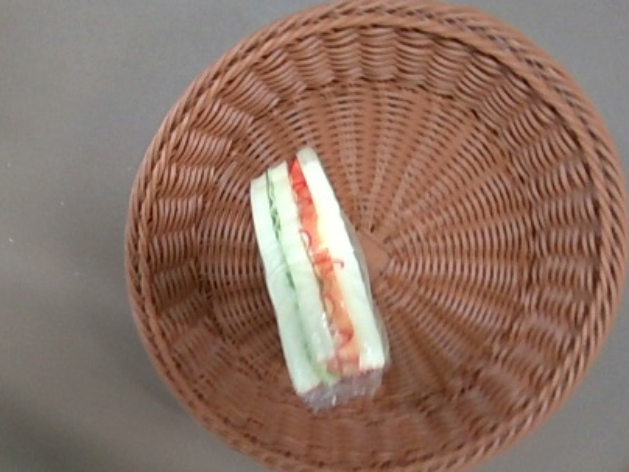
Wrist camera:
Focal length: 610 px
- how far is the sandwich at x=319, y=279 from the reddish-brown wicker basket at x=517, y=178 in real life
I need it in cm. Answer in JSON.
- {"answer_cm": 15.7}
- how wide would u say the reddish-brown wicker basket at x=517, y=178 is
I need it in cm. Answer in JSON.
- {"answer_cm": 28.9}
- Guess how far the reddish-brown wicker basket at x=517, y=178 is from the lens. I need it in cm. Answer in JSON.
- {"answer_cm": 37.7}
